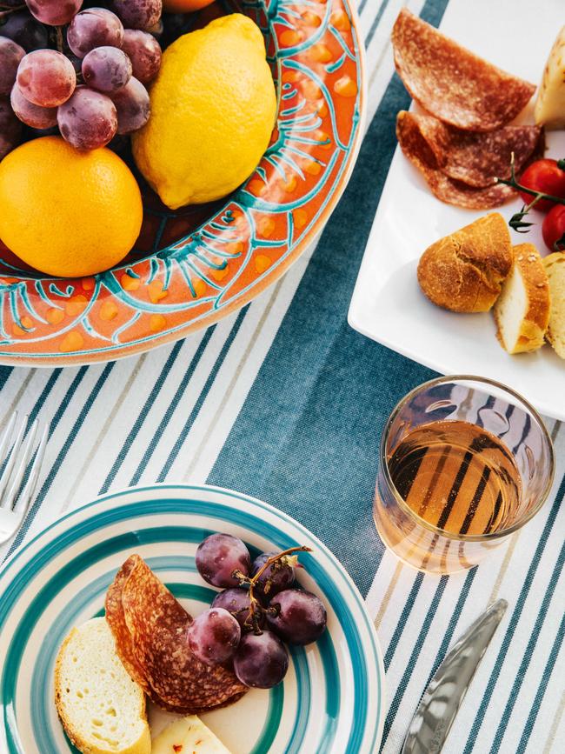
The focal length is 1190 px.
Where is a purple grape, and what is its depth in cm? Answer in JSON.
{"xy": [88, 119], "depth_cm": 55.0}
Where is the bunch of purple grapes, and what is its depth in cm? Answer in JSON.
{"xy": [252, 610], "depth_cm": 56.2}
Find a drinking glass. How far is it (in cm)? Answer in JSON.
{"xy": [483, 417], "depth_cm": 60.4}
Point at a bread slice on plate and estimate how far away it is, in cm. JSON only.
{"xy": [523, 303], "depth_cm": 60.6}
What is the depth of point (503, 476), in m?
0.616
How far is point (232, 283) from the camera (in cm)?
59.8
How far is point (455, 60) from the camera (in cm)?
66.5
